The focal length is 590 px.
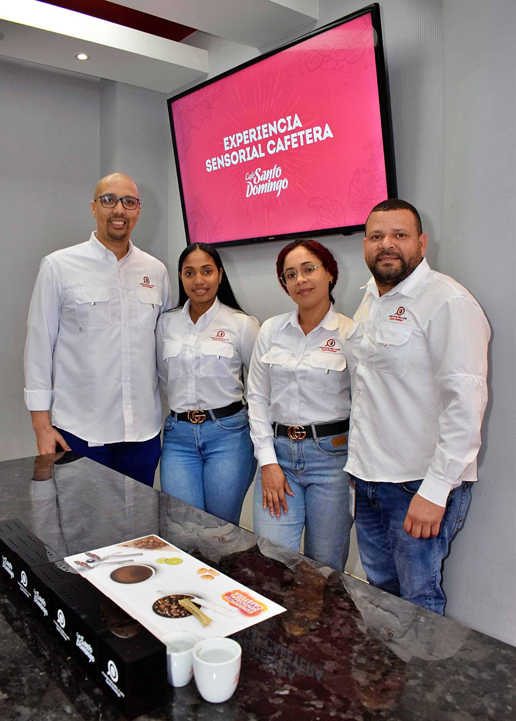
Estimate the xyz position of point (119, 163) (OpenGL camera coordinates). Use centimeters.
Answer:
(-92, 130, -393)

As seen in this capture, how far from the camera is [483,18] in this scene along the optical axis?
73.9 inches

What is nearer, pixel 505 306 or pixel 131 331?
pixel 505 306

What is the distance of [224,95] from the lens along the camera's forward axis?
3.28 metres

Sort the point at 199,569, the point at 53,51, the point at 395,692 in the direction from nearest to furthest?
the point at 395,692, the point at 199,569, the point at 53,51

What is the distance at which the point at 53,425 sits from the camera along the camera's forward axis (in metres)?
2.67

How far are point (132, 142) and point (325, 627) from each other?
365 cm

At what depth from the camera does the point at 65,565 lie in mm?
1215

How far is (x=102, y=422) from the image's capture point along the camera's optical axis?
8.76 ft

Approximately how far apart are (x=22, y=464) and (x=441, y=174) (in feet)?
6.33

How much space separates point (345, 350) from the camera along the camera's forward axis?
7.11 ft

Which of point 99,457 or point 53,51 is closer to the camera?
point 99,457

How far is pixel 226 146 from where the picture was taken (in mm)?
3330

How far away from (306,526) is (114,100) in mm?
3096

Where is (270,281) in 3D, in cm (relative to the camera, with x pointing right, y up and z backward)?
(7, 44, -333)

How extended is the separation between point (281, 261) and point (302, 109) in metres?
0.94

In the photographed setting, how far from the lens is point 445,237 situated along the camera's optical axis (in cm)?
206

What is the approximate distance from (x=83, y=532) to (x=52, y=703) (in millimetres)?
613

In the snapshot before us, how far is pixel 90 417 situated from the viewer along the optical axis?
8.75ft

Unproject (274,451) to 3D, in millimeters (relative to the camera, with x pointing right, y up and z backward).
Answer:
(62, -346, -2258)

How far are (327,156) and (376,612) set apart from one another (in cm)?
217

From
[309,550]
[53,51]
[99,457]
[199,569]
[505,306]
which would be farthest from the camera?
[53,51]

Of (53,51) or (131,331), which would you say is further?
(53,51)
